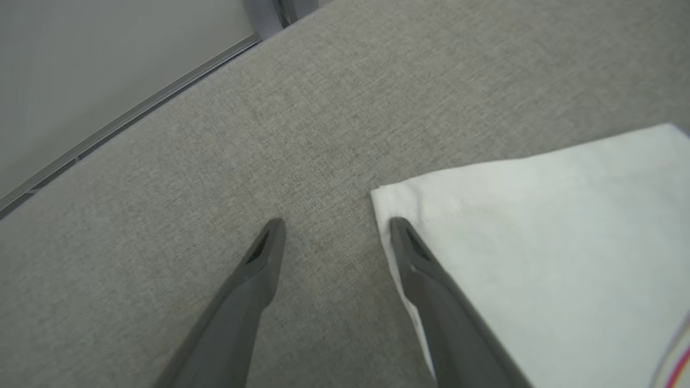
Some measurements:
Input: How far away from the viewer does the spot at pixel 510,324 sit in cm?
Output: 9.3 centimeters
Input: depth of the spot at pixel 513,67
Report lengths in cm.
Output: 11.4 centimeters
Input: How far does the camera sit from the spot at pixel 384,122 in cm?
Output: 11.4 centimeters
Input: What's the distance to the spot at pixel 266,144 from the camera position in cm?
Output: 11.7 centimeters
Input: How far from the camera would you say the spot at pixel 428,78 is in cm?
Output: 11.7 centimeters
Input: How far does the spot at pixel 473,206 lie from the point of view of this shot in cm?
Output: 10.3 centimeters
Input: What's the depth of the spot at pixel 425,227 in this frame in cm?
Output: 10.4 centimeters
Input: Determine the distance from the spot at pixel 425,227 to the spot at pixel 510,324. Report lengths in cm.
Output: 4.6 centimeters
